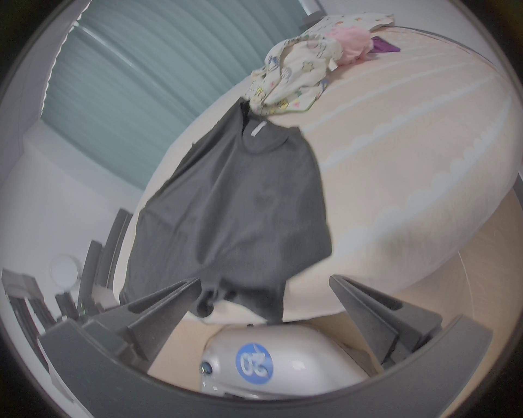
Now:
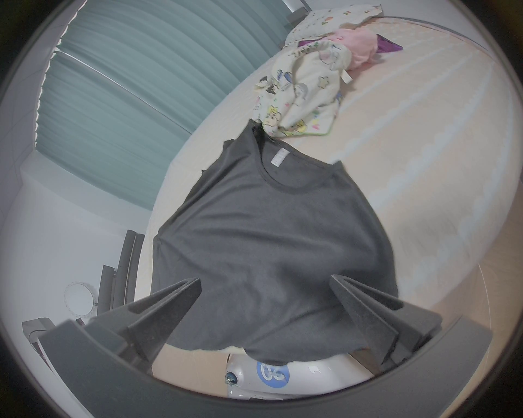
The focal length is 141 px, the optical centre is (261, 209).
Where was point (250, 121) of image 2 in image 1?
[240, 98]
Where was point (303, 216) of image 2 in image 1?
[266, 173]
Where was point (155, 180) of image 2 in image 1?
[153, 161]
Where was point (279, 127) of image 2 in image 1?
[264, 105]
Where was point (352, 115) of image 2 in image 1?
[332, 96]
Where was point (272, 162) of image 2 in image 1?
[251, 133]
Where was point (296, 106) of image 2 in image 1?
[280, 86]
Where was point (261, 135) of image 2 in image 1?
[247, 111]
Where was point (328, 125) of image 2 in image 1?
[308, 103]
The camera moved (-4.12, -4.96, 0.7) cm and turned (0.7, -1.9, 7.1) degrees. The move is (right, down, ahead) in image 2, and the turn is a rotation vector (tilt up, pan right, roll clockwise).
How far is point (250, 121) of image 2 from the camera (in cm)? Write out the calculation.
Match in image 1: (240, 98)
Lens distortion: too large to triangulate
Depth by eye ~ 25.4 cm
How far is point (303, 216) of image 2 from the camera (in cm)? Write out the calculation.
Match in image 1: (266, 173)
Lens distortion: small
With the camera's turn undone = (266, 173) rotated by (-0.7, 1.9, -7.1) degrees = (266, 174)
Disparity in y = 174 - 216 = -42 px
Pixels from centre = 174 - 209 = -35 px
Depth = (focal length * move down - pixels from centre * move ahead) / disparity = (141 * (-4.96) - (-35) * 0.7) / (-42) = (-699.36 - (-24.5)) / (-42) = -674.86 / (-42) = 16.1 cm
